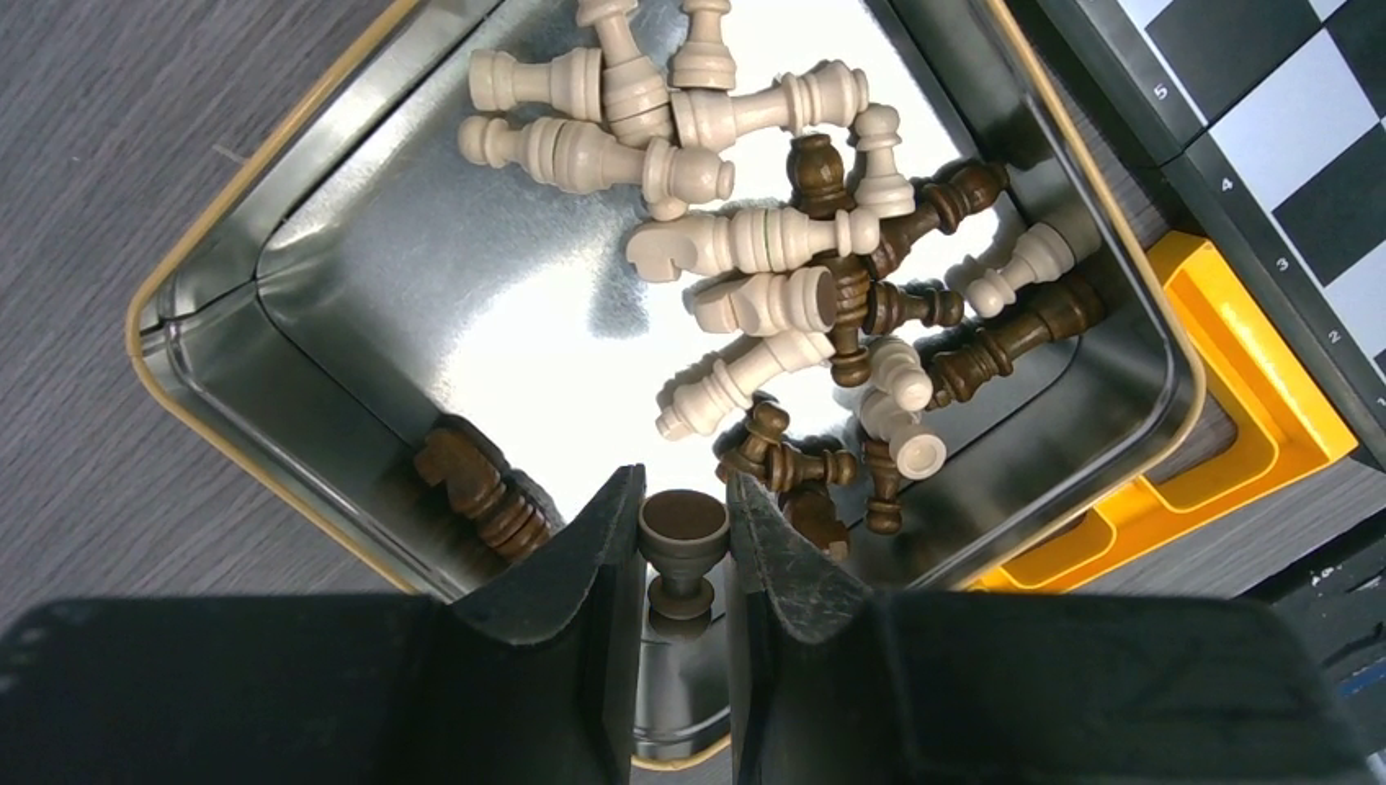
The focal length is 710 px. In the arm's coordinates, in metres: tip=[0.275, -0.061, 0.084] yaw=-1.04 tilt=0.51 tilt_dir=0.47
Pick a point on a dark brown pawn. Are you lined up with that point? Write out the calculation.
Dark brown pawn: pixel (684, 527)
Going straight down, the gripper lands at: (677, 481)
Error right in the image ~ 0.001 m
Error up in the image ~ 0.008 m, ignoring height (the point only appears below the landing spot because of the viewpoint)
Image right, in the arm's axes = (cos(yaw), sin(yaw)) = (cos(-1.04), sin(-1.04)) = (0.506, -0.862)
Image up, in the arm's axes = (-sin(yaw), cos(yaw)) = (0.862, 0.506)
Move = error right * image right + error up * image up = 0.001 * (0.506, -0.862) + 0.008 * (0.862, 0.506) = (0.007, 0.003) m
Goal = tip + move = (0.275, -0.061) + (0.007, 0.003) = (0.282, -0.058) m
Length of the move = sqrt(0.007**2 + 0.003**2) = 0.008 m
Lined up (within 0.02 m)? 0.008 < 0.02, so yes
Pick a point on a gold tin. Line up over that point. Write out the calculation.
Gold tin: pixel (213, 393)
Going straight down, the gripper lands at: (677, 481)
Error right in the image ~ -0.107 m
Error up in the image ~ 0.013 m
Image right, in the arm's axes = (cos(yaw), sin(yaw)) = (cos(-1.04), sin(-1.04)) = (0.506, -0.862)
Image up, in the arm's axes = (-sin(yaw), cos(yaw)) = (0.862, 0.506)
Move = error right * image right + error up * image up = -0.107 * (0.506, -0.862) + 0.013 * (0.862, 0.506) = (-0.043, 0.099) m
Goal = tip + move = (0.275, -0.061) + (-0.043, 0.099) = (0.232, 0.038) m
Length of the move = sqrt((-0.043)**2 + 0.099**2) = 0.108 m
Lined up before the move (within 0.02 m)? 0.108 >= 0.02, so no
